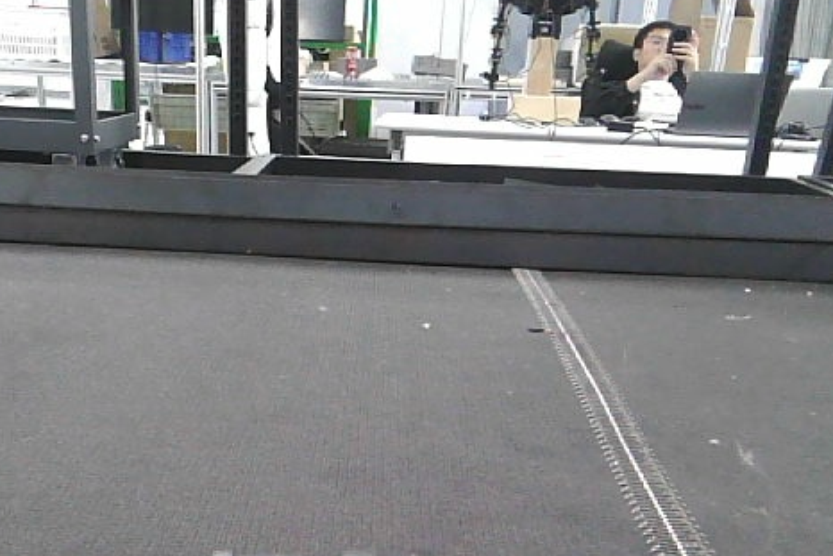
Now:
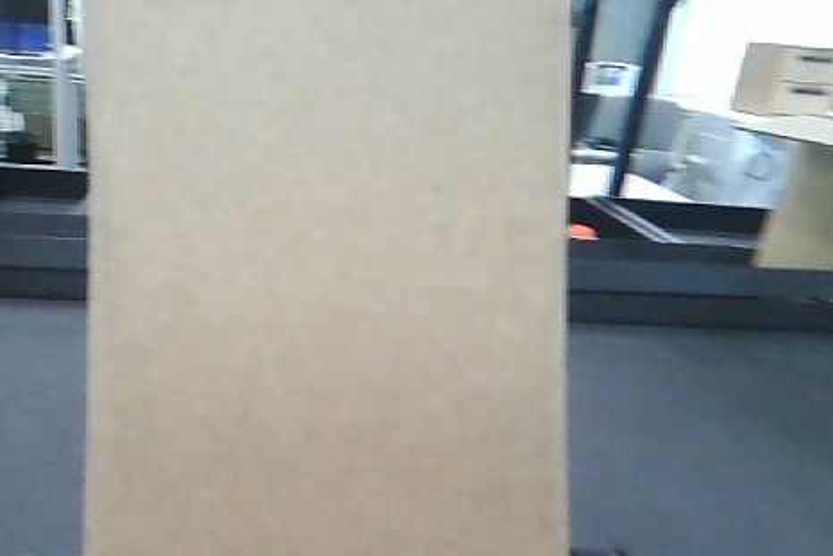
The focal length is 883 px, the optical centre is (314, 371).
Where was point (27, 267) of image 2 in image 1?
[164, 214]
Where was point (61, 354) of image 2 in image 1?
[199, 305]
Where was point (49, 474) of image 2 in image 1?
[180, 426]
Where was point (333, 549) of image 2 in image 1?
out of view
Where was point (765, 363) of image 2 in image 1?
out of view
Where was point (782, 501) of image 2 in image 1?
out of view
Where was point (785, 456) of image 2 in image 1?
out of view
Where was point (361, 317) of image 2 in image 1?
out of view
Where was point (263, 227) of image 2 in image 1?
out of view
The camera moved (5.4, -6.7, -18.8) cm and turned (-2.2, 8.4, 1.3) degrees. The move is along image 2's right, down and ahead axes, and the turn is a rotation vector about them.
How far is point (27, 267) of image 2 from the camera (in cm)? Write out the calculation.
Same point in image 1: (164, 214)
Lens distortion: small
Corrected for the turn = (164, 214) rotated by (2.2, -8.4, -1.3) degrees = (21, 177)
Parallax in y = 177 - 267 = -90 px
Pixels from centre = 177 - 371 = -194 px
Depth = (focal length * move down - pixels from centre * move ahead) / parallax = (883 * (-6.7) - (-194) * (-18.8)) / (-90) = (-5916.1 - 3647.2) / (-90) = -9563.3 / (-90) = 106.3 cm
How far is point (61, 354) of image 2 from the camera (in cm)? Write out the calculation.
Same point in image 1: (199, 305)
Lens distortion: small
Corrected for the turn = (199, 305) rotated by (2.2, -8.4, -1.3) degrees = (61, 272)
Parallax in y = 272 - 354 = -82 px
Pixels from centre = 272 - 371 = -99 px
Depth = (focal length * move down - pixels from centre * move ahead) / parallax = (883 * (-6.7) - (-99) * (-18.8)) / (-82) = (-5916.1 - 1861.2) / (-82) = -7777.3 / (-82) = 94.8 cm
